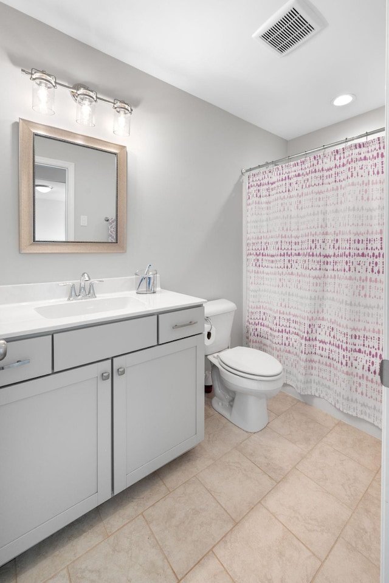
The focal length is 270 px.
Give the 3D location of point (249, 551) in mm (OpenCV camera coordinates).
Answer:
(222, 1049, 1110)

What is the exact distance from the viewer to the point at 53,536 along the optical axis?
1.16 metres

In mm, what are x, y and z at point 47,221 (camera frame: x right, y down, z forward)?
(-792, -375, 1476)

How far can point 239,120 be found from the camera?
7.73 ft

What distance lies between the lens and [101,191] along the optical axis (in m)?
1.65

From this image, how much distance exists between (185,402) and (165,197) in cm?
135

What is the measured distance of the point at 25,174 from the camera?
1391 mm

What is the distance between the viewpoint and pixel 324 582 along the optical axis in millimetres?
1004

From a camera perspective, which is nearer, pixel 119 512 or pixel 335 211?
pixel 119 512

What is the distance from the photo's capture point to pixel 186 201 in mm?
2053

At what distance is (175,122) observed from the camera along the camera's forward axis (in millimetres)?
1948

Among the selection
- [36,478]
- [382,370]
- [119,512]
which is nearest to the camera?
[382,370]

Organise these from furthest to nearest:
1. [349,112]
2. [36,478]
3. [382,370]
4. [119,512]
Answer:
[349,112], [119,512], [36,478], [382,370]

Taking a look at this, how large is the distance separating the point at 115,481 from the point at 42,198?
1430mm

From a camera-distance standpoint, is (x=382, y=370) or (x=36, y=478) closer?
(x=382, y=370)

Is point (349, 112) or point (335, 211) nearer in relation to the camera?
point (335, 211)

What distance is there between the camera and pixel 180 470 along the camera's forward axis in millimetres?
1503

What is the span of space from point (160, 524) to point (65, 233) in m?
1.51

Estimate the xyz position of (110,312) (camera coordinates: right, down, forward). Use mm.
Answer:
(-371, 94, 1211)

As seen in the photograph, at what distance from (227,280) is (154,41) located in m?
1.64

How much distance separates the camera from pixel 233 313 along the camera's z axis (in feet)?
7.22

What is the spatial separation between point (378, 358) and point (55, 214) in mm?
2083

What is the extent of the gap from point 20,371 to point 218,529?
1063 millimetres
